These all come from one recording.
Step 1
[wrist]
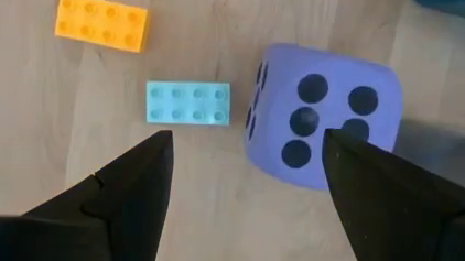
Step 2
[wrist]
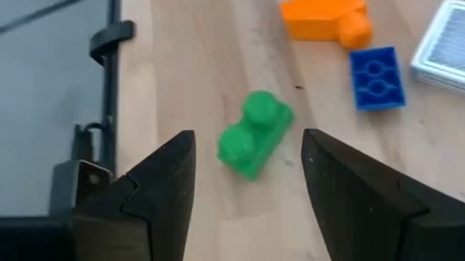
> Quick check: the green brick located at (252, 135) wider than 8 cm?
no
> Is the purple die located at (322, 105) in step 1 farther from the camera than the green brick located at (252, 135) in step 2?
no
